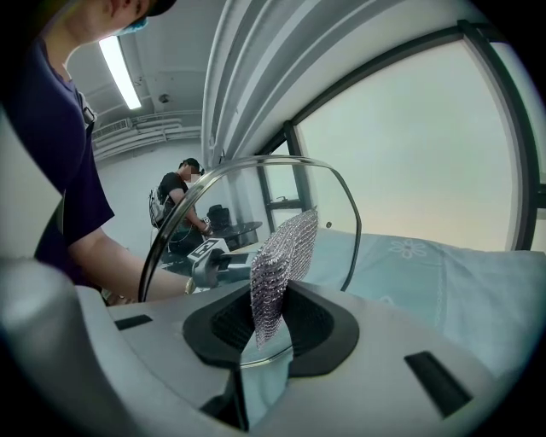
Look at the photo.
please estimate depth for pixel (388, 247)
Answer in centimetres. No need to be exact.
41
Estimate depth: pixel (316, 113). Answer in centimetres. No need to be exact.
97
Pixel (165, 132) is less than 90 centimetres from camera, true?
No
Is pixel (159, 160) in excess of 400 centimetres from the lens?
No
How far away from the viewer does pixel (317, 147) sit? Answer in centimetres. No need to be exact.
109
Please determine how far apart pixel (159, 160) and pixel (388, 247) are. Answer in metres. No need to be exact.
3.54
